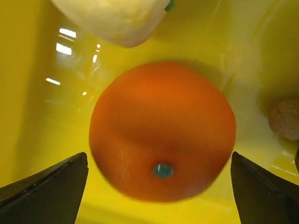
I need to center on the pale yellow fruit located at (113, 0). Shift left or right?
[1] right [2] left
2
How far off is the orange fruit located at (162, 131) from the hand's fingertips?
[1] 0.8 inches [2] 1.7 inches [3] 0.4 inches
2
